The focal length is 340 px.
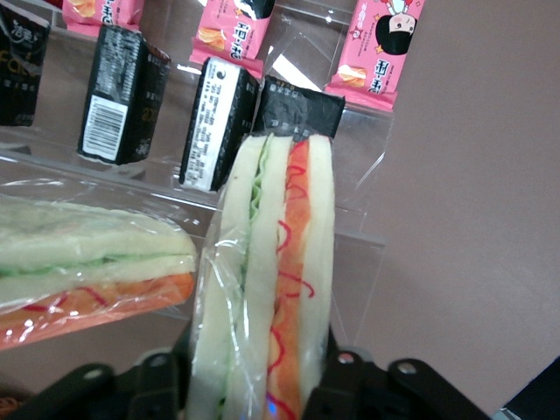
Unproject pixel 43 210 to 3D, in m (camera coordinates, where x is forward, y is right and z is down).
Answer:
(0.164, -0.118, 0.000)

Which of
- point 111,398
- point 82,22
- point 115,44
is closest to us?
point 111,398

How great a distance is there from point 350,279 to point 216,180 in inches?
8.47

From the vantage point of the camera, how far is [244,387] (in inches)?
4.34

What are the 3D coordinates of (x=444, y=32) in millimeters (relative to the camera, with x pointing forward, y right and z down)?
(316, 152, -168)

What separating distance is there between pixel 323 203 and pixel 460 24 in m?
0.279

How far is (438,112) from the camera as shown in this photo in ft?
1.082

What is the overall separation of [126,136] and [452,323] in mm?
374

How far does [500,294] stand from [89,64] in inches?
19.03

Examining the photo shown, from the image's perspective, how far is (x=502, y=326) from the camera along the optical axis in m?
0.376

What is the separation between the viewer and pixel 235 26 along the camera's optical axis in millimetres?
251

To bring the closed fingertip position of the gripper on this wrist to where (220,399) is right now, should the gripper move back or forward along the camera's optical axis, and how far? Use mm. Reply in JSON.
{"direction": "back", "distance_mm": 46}

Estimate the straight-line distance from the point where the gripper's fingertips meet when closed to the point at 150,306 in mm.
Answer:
64

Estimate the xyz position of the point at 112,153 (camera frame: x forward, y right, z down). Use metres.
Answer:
(0.193, -0.099, -0.033)

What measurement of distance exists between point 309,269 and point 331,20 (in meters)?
0.267

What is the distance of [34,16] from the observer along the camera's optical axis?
208mm

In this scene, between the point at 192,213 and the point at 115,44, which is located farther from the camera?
the point at 192,213

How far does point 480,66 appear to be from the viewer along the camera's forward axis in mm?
322

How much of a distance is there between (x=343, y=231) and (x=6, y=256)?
277 millimetres

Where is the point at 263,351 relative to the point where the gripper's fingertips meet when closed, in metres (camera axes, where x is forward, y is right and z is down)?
(-0.037, 0.003, -0.004)

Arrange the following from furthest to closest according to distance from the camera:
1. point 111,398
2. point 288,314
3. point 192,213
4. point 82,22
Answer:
point 82,22, point 192,213, point 288,314, point 111,398

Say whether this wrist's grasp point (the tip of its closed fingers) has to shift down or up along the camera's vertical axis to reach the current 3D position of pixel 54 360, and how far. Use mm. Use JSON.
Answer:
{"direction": "down", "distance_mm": 116}

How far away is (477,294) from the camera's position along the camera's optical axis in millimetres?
368

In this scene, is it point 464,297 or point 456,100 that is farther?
point 464,297

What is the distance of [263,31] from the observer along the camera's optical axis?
0.254 meters

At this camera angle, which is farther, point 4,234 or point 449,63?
point 449,63

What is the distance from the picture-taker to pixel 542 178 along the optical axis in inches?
13.53
